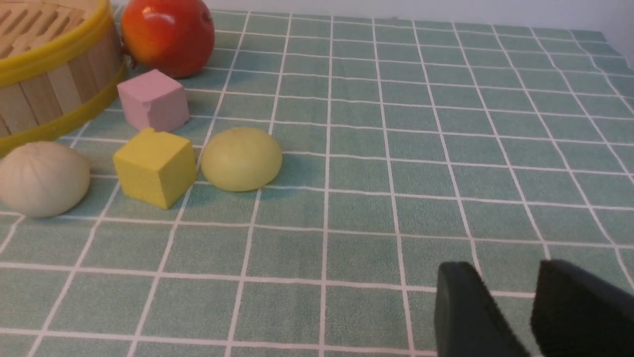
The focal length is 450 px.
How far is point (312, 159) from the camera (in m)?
0.354
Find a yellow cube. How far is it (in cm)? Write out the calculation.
Position in the image: (155, 160)
Edge pixels: (115, 153), (195, 180)
Apparent size = √((195 - 115)² + (180 - 153)²) = 84 px
True size ≈ 5.5 cm
Distance from the camera = focal length · true size / apparent size = 450 · 5.5 / 84 = 29.5 cm
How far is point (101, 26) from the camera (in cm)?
35.5
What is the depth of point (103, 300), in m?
0.251
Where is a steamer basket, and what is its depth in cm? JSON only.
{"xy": [62, 63], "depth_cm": 33.0}
